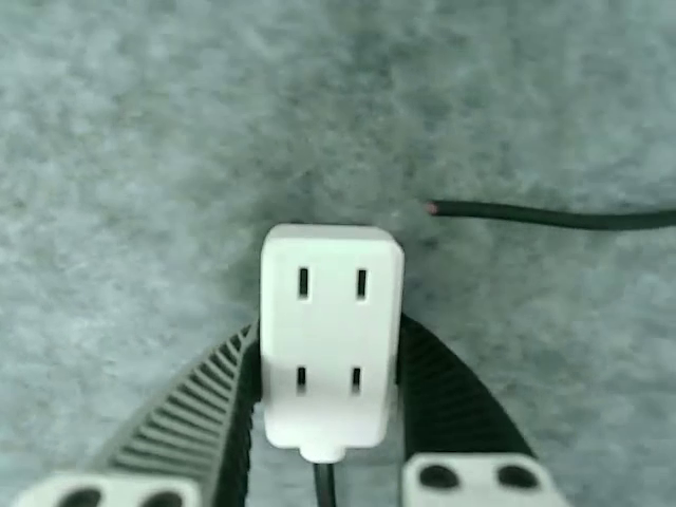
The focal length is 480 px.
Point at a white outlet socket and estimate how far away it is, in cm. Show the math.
Pixel: (330, 329)
Endpoints: (326, 463), (333, 226)
Apparent size = sqrt((333 - 326)^2 + (463 - 226)^2) = 237 px
Real size ≈ 5.5 cm
Depth = focal length * real size / apparent size = 480 * 5.5 / 237 = 11.1 cm
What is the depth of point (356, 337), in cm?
10.2
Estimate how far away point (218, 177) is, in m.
0.11
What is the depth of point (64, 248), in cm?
11.2
